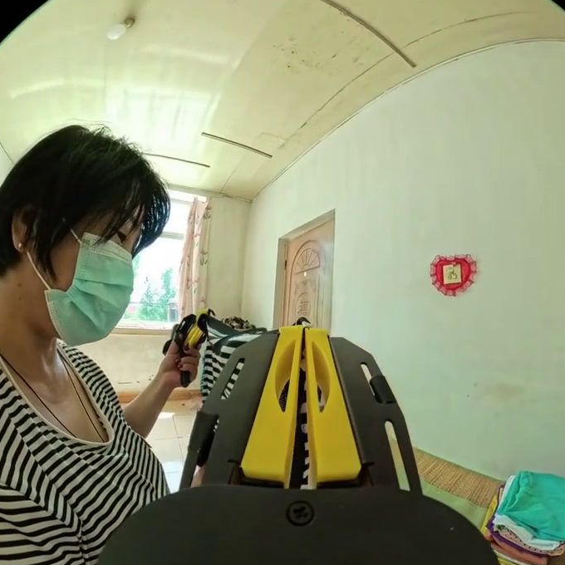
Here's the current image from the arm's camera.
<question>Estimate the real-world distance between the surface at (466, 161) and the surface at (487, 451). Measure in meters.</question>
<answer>They're about 1.60 meters apart.</answer>
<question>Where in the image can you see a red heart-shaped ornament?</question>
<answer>(453, 273)</answer>
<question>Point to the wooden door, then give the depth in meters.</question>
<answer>(307, 273), 2.37 meters</answer>
